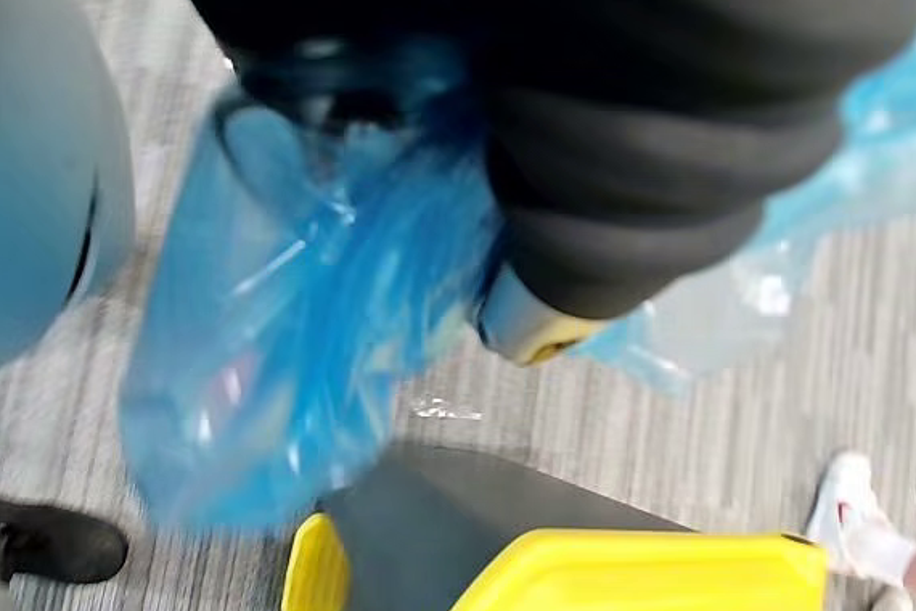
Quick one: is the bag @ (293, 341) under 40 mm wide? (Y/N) N
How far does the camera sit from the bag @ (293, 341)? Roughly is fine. About 10 cm
